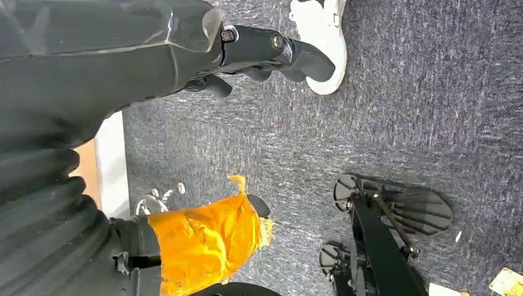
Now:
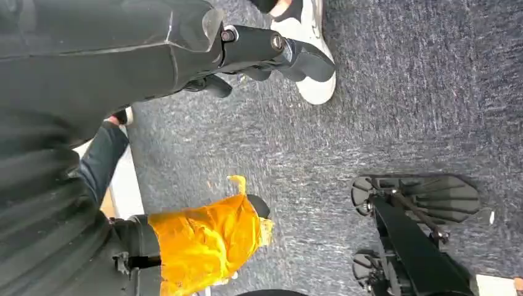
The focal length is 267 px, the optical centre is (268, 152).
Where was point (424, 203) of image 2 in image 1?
[400, 211]
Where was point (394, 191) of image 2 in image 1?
[375, 195]
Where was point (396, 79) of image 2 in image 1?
[404, 87]
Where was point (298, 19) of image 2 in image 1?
[321, 3]
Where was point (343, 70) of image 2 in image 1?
[354, 65]
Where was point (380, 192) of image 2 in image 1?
[362, 193]
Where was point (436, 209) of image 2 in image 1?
[410, 219]
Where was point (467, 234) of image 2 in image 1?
[431, 247]
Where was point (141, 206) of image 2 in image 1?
[124, 156]
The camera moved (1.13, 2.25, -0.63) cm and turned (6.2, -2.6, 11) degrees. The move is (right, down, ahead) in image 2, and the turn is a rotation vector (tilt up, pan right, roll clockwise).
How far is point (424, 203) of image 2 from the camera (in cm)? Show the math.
Match in image 1: (400, 211)
Lens distortion: small
Corrected for the turn = (400, 211) rotated by (-6.2, 2.6, -11) degrees = (431, 215)
Disparity in y = 215 - 203 = 12 px
Pixels from centre = 215 - 152 = 63 px
Depth = (focal length * move down - pixels from centre * move ahead) / disparity = (267 * 2.25 - 63 * (-0.63)) / 12 = (600.75 - (-39.69)) / 12 = 640.44 / 12 = 53.4 cm
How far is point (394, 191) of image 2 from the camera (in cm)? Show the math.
Match in image 1: (375, 195)
Lens distortion: small
Corrected for the turn = (375, 195) rotated by (-6.2, 2.6, -11) degrees = (401, 203)
Disparity in y = 203 - 191 = 12 px
Pixels from centre = 203 - 152 = 51 px
Depth = (focal length * move down - pixels from centre * move ahead) / disparity = (267 * 2.25 - 51 * (-0.63)) / 12 = (600.75 - (-32.13)) / 12 = 632.88 / 12 = 52.7 cm
